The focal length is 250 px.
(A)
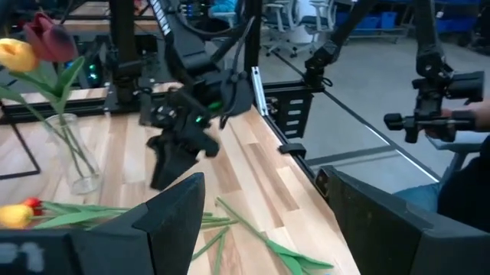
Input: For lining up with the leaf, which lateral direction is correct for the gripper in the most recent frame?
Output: left
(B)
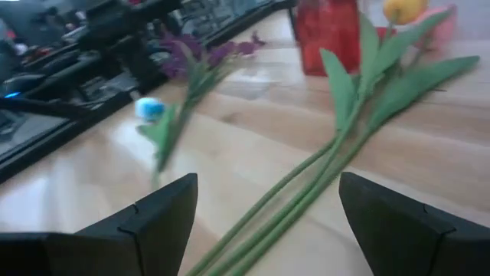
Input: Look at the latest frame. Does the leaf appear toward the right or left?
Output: right
